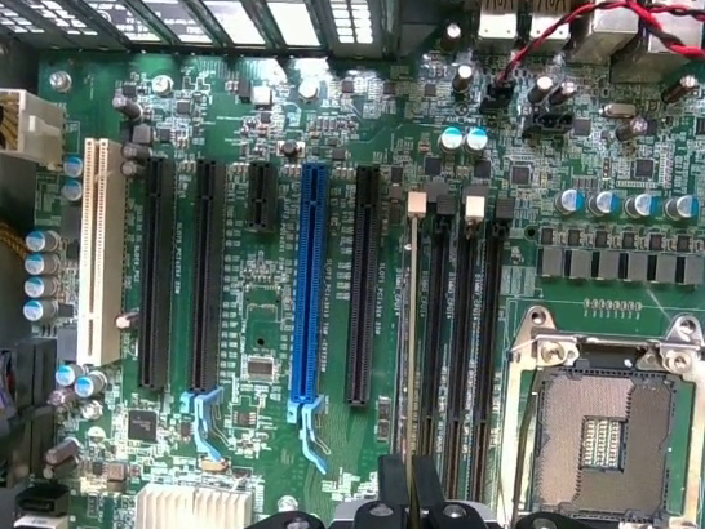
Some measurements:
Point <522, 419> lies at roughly 19 centimetres from the camera.
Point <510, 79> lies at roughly 18 centimetres from the camera.
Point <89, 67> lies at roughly 21 centimetres from the camera.
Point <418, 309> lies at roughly 20 centimetres from the camera.
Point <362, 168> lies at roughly 19 centimetres from the camera.
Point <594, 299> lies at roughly 19 centimetres from the camera.
